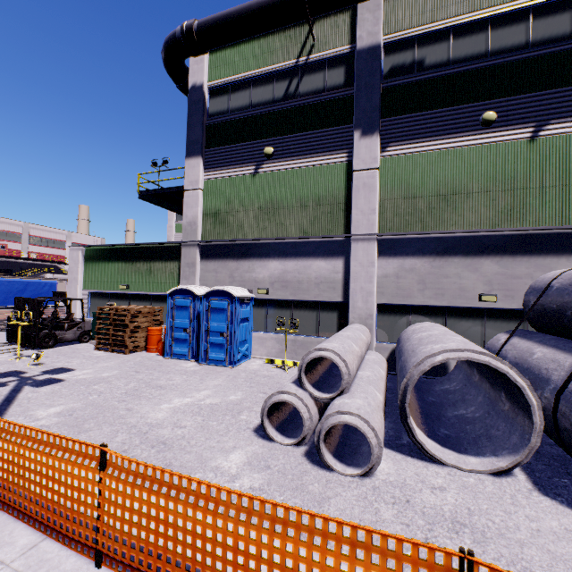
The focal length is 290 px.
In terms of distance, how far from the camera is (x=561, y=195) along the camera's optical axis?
29.3ft

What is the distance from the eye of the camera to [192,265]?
13477 millimetres

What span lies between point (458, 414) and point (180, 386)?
7266mm

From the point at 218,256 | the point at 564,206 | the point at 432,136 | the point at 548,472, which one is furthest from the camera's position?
the point at 218,256

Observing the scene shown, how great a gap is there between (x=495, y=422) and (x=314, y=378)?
11.6 ft

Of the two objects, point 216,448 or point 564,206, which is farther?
point 564,206

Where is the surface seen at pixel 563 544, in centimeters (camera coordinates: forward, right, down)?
(330, 321, 299)

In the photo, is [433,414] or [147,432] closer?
[147,432]

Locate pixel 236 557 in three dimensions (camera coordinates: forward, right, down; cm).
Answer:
(221, -38, 210)

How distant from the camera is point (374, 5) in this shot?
11.0 m

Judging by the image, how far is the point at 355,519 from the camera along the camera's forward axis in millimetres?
3572

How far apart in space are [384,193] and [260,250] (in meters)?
5.49

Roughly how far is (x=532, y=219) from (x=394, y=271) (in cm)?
443

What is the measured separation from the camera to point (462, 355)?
4734mm

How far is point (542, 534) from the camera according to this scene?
3.45m

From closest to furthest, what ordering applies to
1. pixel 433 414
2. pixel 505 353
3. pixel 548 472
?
pixel 548 472, pixel 433 414, pixel 505 353

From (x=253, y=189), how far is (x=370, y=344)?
819cm

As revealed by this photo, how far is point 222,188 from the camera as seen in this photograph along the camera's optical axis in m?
13.3

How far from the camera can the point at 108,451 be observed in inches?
109

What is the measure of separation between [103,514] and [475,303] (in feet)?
35.4

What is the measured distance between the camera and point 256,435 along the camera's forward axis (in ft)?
18.3

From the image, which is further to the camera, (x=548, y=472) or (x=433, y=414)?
(x=433, y=414)

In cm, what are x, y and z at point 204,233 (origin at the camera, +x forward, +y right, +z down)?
(1356, -388, -248)
